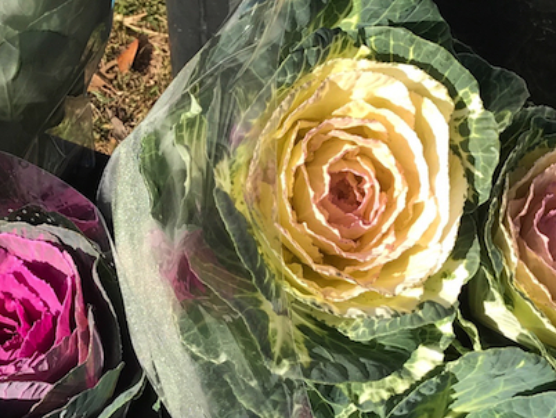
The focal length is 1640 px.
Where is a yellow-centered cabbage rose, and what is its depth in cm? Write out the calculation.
Location: (358, 188)
Edge pixels: (353, 57), (361, 313)
Apparent size = √((361 − 353)² + (313 − 57)²) = 256 px
Real size ≈ 10.9 cm
Depth = focal length × real size / apparent size = 1640 × 10.9 / 256 = 69.8 cm
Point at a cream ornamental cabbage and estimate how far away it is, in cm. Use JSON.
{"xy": [338, 177], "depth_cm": 70.2}
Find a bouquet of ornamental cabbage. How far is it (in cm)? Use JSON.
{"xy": [417, 285], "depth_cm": 69.7}
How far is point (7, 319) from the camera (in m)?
0.763
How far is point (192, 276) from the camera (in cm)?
73.0
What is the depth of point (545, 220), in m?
0.715
